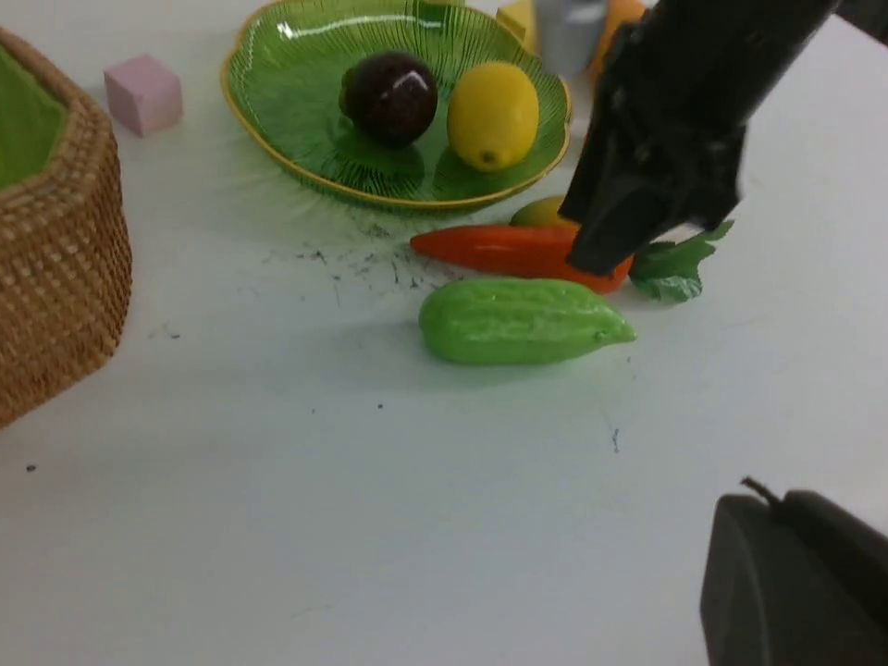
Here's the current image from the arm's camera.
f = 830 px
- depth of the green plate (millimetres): 581
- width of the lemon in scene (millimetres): 61
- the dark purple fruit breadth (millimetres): 64
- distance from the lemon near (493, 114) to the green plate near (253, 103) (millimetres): 167
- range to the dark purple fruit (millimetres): 554
